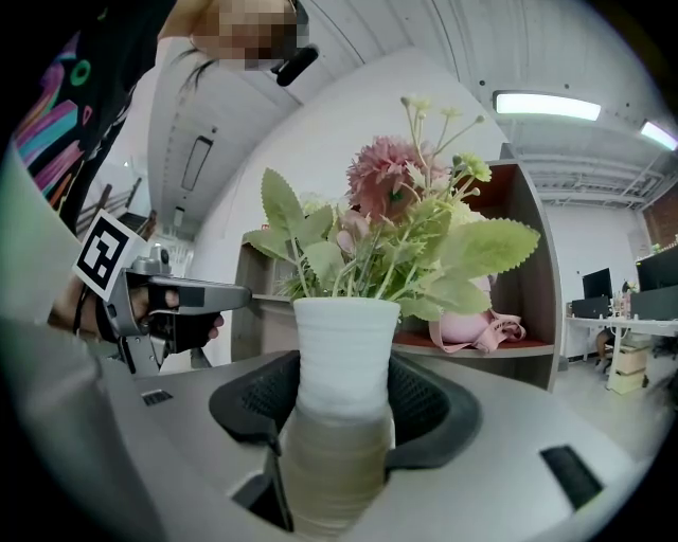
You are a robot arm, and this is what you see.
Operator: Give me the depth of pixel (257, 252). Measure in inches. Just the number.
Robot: 27.3
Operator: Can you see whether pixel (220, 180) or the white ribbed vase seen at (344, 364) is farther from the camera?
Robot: pixel (220, 180)
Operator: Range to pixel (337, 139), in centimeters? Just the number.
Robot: 64.6
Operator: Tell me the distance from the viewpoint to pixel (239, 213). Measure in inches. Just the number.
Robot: 44.6
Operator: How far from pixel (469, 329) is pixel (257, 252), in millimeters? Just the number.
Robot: 777
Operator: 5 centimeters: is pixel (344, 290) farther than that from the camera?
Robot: yes
